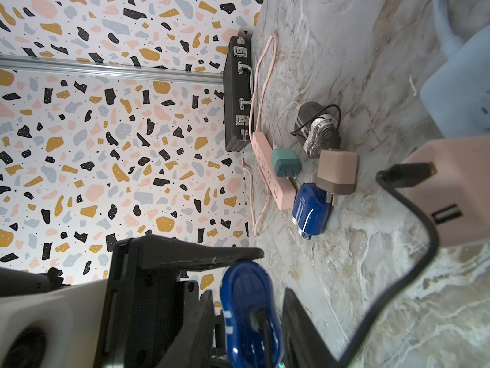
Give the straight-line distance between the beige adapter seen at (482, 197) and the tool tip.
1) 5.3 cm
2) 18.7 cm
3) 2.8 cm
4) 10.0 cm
4
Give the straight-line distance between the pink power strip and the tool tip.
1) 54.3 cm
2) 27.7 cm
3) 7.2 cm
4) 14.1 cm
2
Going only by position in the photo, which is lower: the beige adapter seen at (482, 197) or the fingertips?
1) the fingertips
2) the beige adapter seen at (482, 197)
1
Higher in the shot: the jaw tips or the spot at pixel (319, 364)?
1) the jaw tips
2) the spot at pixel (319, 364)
1
